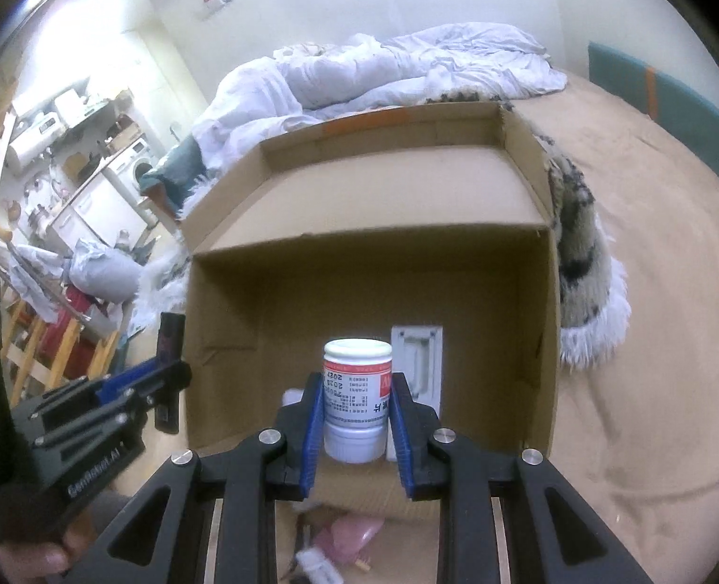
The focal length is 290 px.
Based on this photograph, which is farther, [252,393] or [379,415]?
[252,393]

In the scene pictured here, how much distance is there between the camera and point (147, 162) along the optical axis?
7.321 ft

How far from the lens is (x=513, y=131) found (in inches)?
7.58

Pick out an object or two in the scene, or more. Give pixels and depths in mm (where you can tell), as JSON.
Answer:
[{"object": "white pill bottle", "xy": [358, 402], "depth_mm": 99}, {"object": "tan sheet", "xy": [643, 312]}]

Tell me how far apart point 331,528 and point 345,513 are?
0.065 feet

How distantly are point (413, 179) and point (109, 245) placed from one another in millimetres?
2731

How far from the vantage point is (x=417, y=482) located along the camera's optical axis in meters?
0.063

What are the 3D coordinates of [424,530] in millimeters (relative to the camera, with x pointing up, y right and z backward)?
(-193, 55, -176)

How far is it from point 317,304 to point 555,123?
0.717 m

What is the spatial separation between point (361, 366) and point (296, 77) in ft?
2.731

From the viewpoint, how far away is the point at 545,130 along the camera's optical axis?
0.497 metres

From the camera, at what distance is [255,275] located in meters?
0.265

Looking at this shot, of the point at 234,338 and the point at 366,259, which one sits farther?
the point at 234,338

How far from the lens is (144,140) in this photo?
218.6 cm

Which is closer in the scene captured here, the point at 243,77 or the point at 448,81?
the point at 243,77

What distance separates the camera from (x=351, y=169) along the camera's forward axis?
0.829 ft

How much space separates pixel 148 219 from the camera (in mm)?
2301

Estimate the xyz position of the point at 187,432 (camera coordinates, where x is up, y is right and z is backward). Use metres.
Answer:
(-0.113, -0.142, -0.190)
